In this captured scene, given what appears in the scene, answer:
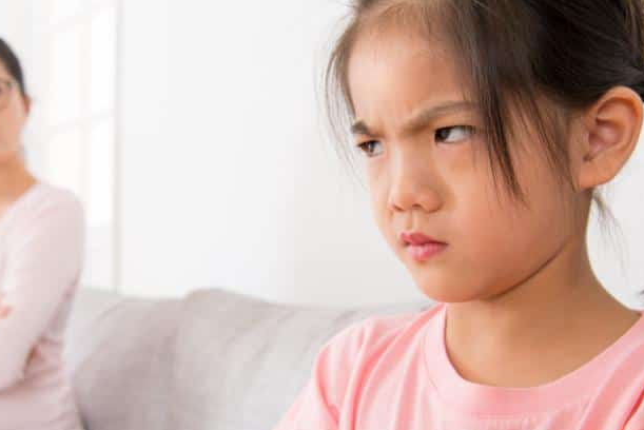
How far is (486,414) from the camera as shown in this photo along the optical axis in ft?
2.31

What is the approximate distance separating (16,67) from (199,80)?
48cm

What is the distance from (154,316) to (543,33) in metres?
1.23

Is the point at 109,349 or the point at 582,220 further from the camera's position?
the point at 109,349

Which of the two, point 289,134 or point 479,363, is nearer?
point 479,363

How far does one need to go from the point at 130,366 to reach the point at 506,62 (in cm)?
121

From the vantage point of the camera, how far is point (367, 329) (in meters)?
0.88

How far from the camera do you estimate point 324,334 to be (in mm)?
1348

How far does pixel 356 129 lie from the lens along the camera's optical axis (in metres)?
0.71

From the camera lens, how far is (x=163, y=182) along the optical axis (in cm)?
229

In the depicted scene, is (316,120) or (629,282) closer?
(629,282)

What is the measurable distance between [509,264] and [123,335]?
122 cm

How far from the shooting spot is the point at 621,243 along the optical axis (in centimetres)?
126

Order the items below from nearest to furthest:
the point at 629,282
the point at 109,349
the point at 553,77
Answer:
the point at 553,77
the point at 629,282
the point at 109,349

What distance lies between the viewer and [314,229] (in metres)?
1.78

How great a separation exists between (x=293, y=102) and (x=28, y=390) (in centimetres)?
80

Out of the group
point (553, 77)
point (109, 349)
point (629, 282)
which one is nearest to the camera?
point (553, 77)

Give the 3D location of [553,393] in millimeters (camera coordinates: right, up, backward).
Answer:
(183, -141, -685)

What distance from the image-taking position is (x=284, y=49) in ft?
6.12

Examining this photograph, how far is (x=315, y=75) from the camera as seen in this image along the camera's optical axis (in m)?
1.73

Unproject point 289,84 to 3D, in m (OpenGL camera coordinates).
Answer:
(-0.07, 0.28, -1.85)

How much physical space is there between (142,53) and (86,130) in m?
0.57

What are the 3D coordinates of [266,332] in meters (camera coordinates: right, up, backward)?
(-0.10, -0.20, -1.46)
